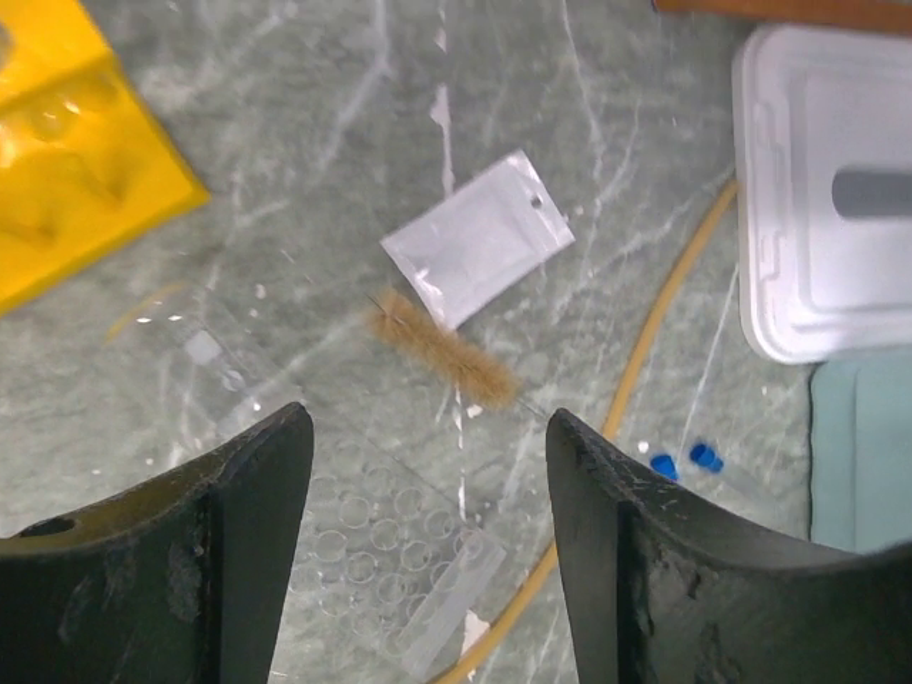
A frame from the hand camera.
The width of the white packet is 5.7 centimeters.
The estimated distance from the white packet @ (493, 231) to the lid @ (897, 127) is 29.9 centimeters.
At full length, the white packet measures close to 9.4 centimeters.
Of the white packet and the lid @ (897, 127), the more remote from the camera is the lid.
